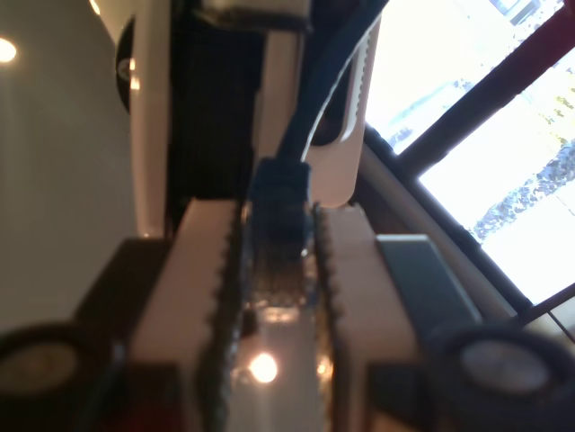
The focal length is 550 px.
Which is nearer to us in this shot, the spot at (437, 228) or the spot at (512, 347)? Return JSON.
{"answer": "spot at (512, 347)"}
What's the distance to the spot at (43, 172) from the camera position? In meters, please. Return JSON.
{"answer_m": 1.73}
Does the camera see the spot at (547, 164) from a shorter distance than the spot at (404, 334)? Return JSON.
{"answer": false}
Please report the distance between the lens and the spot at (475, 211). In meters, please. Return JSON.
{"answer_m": 2.54}
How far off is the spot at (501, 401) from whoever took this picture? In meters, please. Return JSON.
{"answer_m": 0.06}
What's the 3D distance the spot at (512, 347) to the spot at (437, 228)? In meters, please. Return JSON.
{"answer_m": 2.36}
